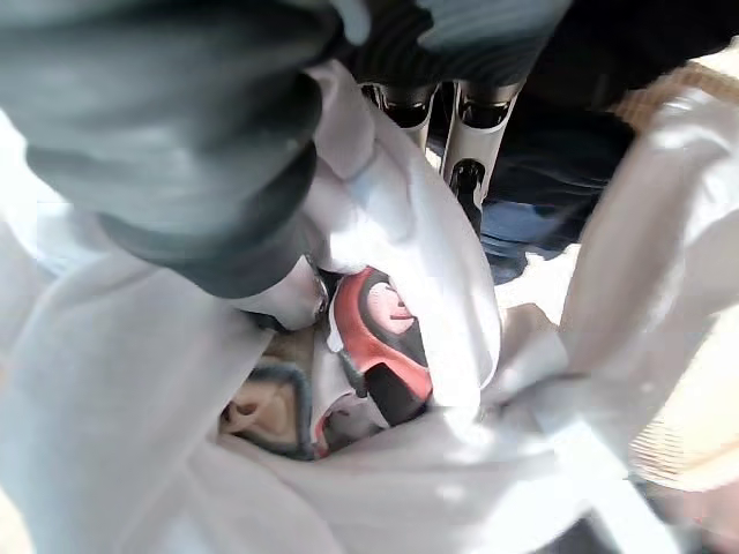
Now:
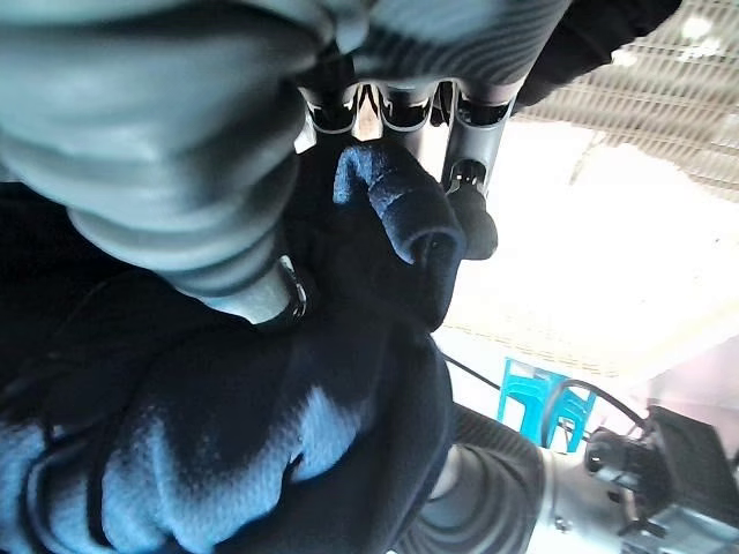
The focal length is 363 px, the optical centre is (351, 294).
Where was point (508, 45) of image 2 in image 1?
on the gripper
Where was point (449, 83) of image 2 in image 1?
on the gripper
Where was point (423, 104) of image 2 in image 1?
on the gripper
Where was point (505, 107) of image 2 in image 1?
on the gripper
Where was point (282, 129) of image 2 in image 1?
on the gripper
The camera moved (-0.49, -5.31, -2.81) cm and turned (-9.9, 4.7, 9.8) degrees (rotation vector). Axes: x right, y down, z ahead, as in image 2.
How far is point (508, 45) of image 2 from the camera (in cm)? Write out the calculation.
Same point in image 1: it moves with the camera, so can't triangulate
Depth ≈ 7.2 cm
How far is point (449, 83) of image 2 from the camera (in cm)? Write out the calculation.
Same point in image 1: it moves with the camera, so can't triangulate
Depth ≈ 13.5 cm
